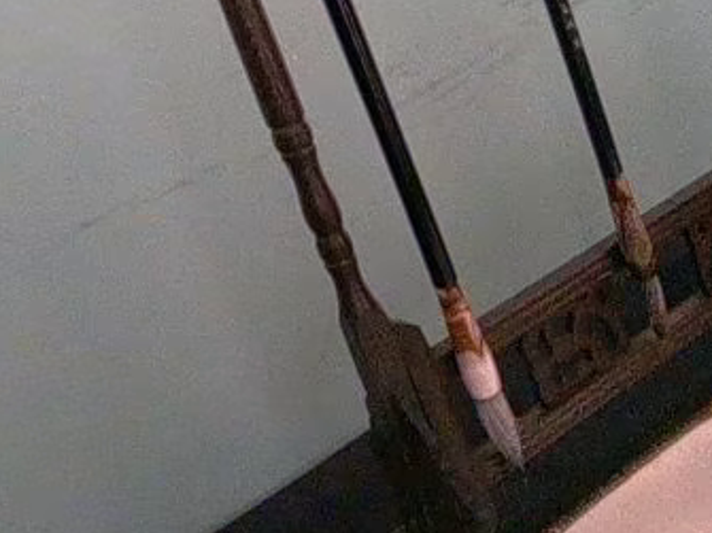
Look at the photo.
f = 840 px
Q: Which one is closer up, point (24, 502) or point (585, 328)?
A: point (585, 328)
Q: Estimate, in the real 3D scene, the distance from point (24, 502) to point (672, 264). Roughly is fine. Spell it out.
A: thirty-two centimetres
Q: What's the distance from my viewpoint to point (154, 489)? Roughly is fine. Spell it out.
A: forty-four centimetres
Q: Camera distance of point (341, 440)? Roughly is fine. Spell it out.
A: forty-eight centimetres
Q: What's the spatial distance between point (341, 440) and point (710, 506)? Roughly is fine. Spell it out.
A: twenty-four centimetres
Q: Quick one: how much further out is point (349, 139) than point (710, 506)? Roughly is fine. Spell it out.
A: sixteen centimetres
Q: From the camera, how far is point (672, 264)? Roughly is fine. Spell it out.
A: thirty-six centimetres
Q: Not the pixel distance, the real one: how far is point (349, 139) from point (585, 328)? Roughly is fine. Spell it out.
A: seventeen centimetres
